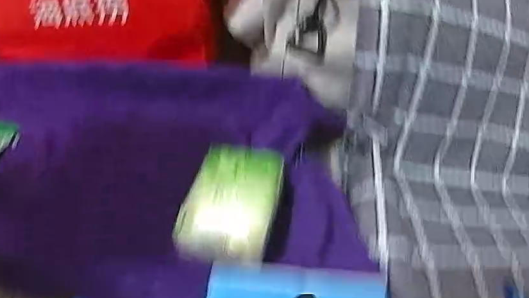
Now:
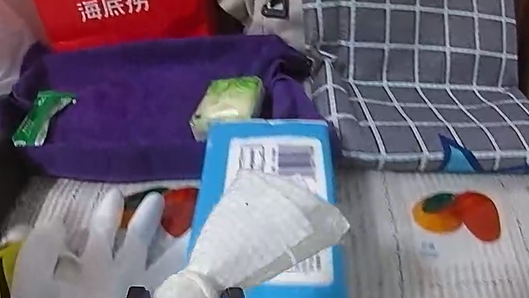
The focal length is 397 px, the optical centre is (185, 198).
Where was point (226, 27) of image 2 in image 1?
[228, 53]
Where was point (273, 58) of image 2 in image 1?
[299, 124]
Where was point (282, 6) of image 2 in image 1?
[316, 41]
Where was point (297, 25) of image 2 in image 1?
[335, 72]
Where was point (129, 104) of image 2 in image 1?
[89, 161]
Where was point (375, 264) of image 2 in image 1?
out of view
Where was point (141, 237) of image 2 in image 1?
out of view
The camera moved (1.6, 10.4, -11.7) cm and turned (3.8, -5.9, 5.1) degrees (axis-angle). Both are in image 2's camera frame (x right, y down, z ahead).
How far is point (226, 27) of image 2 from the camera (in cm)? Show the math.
Match in image 1: (228, 53)
Lens distortion: too large to triangulate
Depth ~ 48.6 cm
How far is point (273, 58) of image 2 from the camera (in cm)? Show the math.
Match in image 1: (299, 124)
Lens distortion: too large to triangulate
Depth ~ 39.7 cm
